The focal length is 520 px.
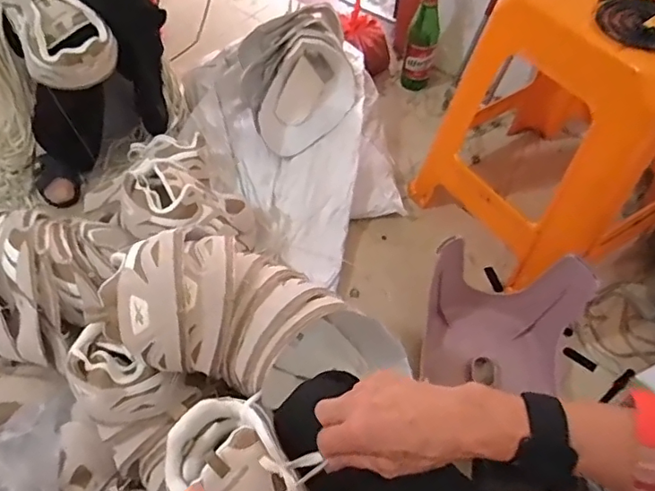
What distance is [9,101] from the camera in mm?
1094

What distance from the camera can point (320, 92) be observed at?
1171mm

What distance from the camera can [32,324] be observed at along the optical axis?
702mm

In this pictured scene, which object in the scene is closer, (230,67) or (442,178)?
(442,178)

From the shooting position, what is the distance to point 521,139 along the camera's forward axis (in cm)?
129.7

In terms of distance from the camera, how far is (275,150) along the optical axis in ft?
3.52

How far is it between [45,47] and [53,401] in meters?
0.56

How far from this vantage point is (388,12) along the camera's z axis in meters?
1.59

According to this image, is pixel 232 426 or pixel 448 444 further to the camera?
pixel 232 426

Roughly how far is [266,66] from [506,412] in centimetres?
90.9

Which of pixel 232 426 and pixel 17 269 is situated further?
pixel 17 269

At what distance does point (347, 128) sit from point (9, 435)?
0.83 meters

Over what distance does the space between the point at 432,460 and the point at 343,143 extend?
32.31 inches

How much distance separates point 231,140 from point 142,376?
70.4 centimetres

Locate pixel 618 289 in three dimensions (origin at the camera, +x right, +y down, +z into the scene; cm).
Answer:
(58.6, 9.0, 110.6)

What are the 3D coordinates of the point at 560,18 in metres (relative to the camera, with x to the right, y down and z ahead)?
(0.314, -0.308, 0.733)

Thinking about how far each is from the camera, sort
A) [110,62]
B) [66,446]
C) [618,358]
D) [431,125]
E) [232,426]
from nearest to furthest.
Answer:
[232,426], [66,446], [110,62], [618,358], [431,125]

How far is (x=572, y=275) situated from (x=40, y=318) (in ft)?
2.80

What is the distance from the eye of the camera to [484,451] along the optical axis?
37.1 cm

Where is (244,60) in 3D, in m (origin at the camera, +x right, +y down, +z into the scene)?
(-0.183, -0.404, 1.125)

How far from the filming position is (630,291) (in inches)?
43.48

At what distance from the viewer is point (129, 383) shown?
0.56m

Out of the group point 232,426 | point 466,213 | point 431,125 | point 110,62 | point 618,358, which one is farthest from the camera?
point 431,125
